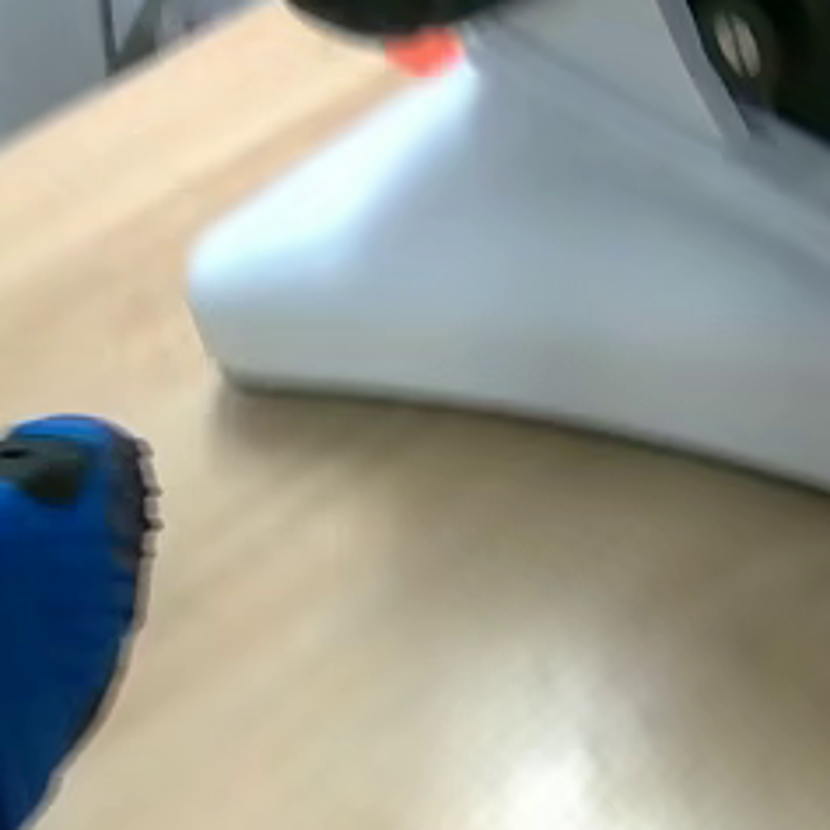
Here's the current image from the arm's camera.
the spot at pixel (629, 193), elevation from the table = 6.2 centimetres.
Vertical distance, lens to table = 26.9 centimetres.
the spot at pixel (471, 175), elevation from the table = 6.0 centimetres.
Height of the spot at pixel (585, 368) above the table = 3.5 centimetres.
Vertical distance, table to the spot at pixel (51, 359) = 0.0 centimetres.
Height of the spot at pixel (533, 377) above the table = 2.9 centimetres.
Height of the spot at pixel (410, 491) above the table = 0.0 centimetres.
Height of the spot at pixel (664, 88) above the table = 8.3 centimetres.
